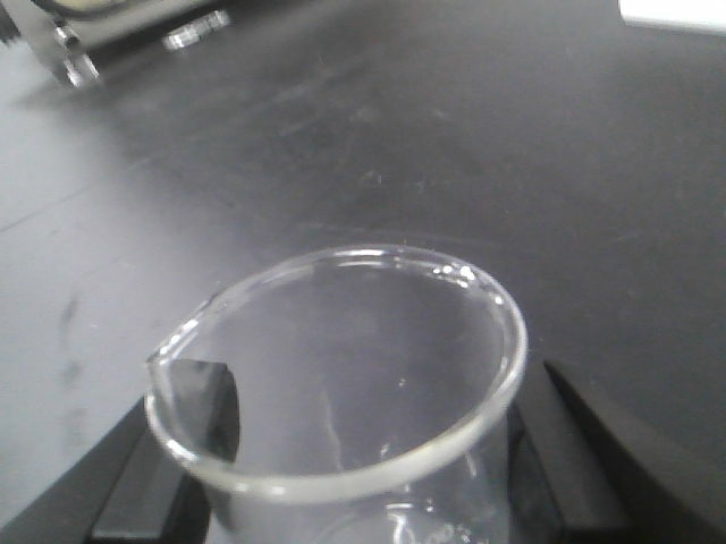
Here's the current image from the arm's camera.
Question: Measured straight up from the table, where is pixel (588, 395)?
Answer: It's 72 mm up.

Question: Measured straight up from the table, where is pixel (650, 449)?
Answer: It's 77 mm up.

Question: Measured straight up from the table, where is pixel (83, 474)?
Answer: It's 89 mm up.

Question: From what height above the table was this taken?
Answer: It's 151 mm up.

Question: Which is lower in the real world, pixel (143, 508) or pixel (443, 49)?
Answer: Pixel (443, 49) is lower.

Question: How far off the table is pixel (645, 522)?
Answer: It's 78 mm up.

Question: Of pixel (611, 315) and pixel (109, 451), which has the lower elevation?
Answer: Pixel (611, 315) is lower.

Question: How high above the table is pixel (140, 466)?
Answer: Its height is 87 mm.

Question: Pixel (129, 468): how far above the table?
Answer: It's 88 mm up.

